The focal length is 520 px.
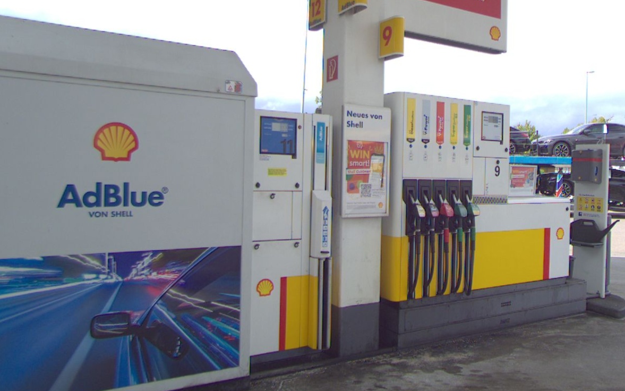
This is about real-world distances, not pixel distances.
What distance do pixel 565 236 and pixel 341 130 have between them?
350 centimetres

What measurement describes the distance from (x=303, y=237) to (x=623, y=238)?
37.4 feet

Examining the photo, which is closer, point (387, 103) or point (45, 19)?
point (45, 19)

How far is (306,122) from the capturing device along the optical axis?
4.06 metres

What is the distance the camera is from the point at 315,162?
13.3 feet

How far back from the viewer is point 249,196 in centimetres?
384

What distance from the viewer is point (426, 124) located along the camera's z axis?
14.8 ft

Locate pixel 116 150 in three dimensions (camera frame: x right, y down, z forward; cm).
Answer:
(-117, -27, 330)

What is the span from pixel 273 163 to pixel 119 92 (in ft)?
3.79

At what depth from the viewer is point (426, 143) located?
450 centimetres

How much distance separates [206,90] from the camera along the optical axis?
11.5 ft

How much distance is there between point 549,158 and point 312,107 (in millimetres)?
17675

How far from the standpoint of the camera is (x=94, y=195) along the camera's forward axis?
326 cm

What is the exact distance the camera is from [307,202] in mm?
4034

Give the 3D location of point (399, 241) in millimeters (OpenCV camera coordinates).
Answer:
(742, 379, 4383)

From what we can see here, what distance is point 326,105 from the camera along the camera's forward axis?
4.31m

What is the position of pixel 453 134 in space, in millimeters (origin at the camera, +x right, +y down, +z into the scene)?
(1300, -534, 4672)

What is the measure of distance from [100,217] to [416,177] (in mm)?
2473

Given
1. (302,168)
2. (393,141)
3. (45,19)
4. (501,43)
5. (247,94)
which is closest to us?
(45,19)

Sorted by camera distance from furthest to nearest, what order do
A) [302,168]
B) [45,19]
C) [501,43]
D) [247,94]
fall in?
[501,43] > [302,168] > [247,94] > [45,19]

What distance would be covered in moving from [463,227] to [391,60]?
5.31 ft

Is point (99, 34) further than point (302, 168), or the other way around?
point (302, 168)

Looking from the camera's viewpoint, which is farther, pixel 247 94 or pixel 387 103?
pixel 387 103
